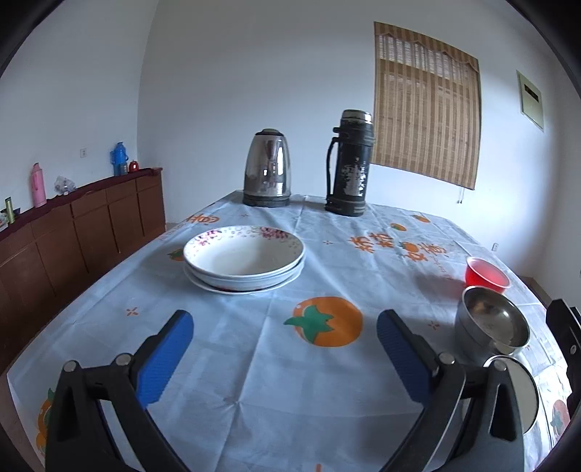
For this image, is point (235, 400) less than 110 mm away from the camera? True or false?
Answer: False
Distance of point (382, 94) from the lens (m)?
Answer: 1.47 m
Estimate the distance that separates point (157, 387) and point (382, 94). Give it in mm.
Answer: 2197 mm
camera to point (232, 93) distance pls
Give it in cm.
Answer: 167 cm
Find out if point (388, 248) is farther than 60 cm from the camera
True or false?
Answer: False
